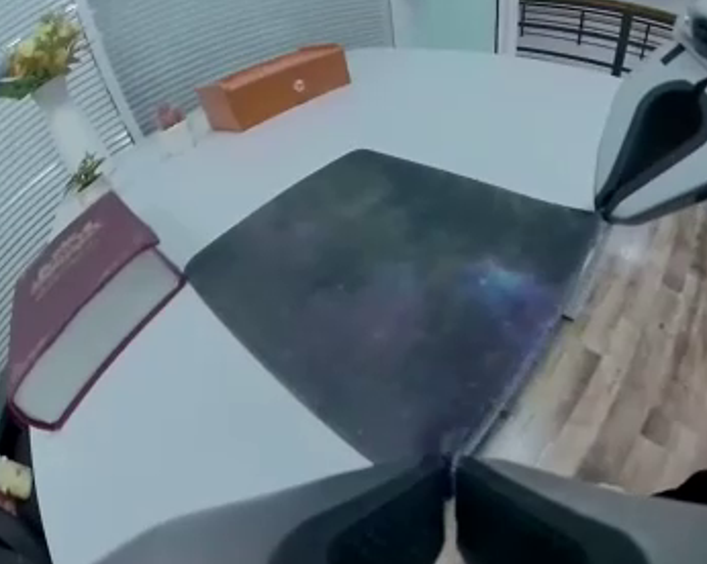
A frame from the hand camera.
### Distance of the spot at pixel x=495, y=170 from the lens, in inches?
Close to 9.6 in.

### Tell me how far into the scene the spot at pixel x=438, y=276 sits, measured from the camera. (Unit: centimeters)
Looks like 17.5 cm.

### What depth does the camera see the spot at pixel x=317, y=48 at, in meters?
About 0.567 m from the camera.

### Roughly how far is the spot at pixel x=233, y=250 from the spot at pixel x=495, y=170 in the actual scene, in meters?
Approximately 0.226 m.

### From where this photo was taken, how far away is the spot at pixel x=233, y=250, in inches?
That's 9.9 in.

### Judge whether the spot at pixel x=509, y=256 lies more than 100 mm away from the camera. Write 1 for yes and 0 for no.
1

